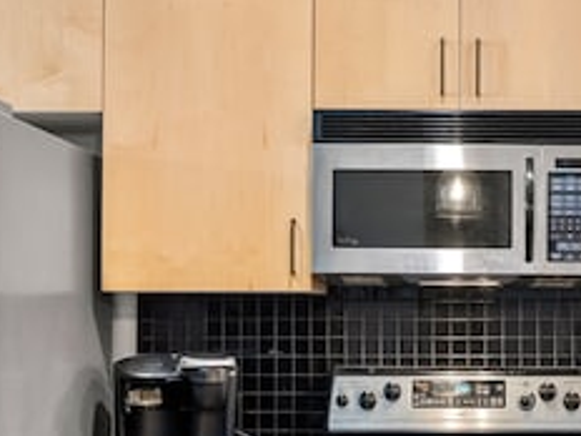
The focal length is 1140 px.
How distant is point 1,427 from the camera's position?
227 centimetres

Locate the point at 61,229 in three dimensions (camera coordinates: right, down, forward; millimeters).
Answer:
(-521, 29, 2641)

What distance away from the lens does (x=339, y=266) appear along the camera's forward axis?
2760mm

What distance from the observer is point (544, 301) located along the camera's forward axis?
3.05 metres

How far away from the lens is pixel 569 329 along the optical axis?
3041 mm

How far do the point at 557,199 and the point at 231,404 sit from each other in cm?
94

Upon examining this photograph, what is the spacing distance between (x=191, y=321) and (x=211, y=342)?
8 cm

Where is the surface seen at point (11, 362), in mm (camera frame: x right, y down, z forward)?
(-567, 295, 2336)

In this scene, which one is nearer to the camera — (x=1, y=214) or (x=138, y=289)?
(x=1, y=214)

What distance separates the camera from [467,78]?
110 inches

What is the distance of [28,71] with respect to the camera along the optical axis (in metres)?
2.86

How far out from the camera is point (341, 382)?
3.01 meters

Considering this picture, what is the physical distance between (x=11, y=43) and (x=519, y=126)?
125cm

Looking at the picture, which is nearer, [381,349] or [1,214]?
[1,214]

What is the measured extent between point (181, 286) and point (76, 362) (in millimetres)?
310

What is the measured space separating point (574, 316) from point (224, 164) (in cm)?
104

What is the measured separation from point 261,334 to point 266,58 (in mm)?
751

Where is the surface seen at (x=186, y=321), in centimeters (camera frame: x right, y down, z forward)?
(-28, 28, 311)

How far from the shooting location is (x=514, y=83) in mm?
2780

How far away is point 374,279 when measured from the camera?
2.89 meters
